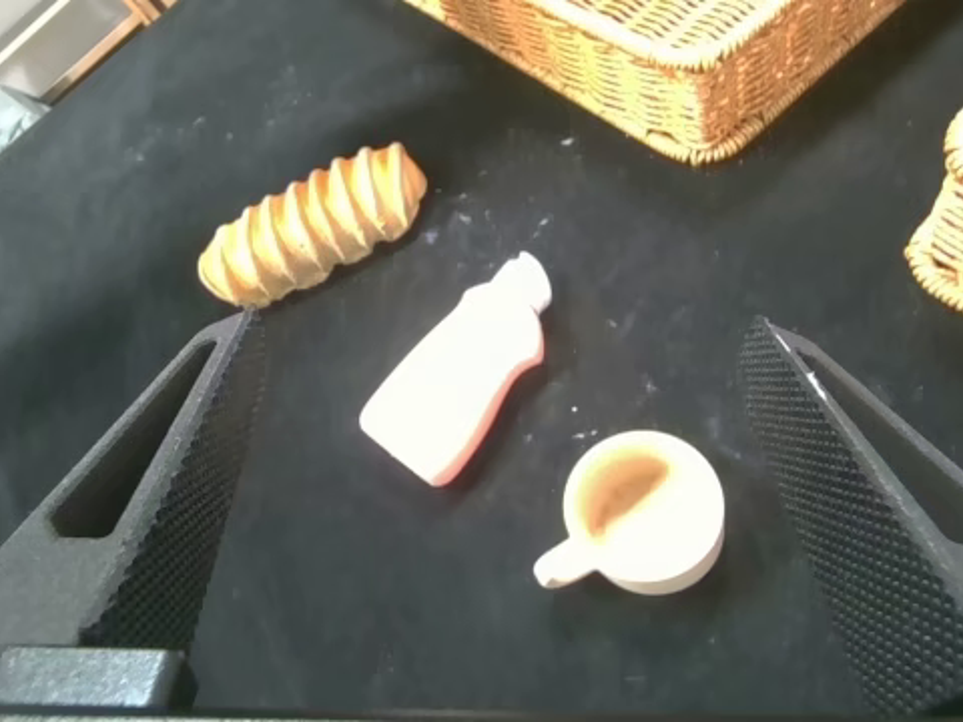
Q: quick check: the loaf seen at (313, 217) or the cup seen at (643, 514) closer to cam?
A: the cup
